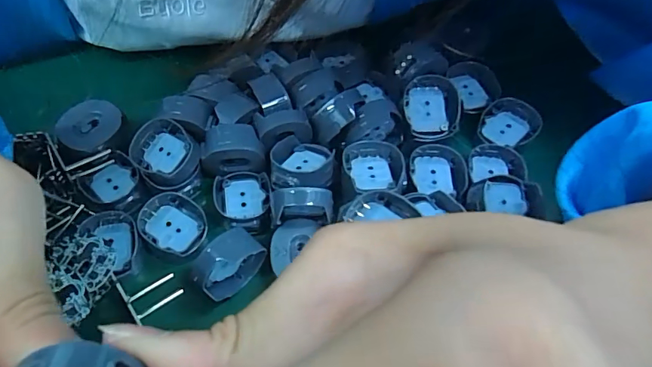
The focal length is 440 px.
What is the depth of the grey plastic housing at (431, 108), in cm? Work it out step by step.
Opposite edges: (431, 74), (431, 141)
Actual size ≈ 3.1 cm
Apparent size = 141 - 74 = 67 px
Distance = focal length * actual size / apparent size = 440 * 3.1 / 67 = 20.4 cm
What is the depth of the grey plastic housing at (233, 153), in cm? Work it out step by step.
Opposite edges: (201, 151), (265, 151)
Actual size ≈ 2.8 cm
Apparent size = 265 - 201 = 64 px
Distance = focal length * actual size / apparent size = 440 * 2.8 / 64 = 19.2 cm
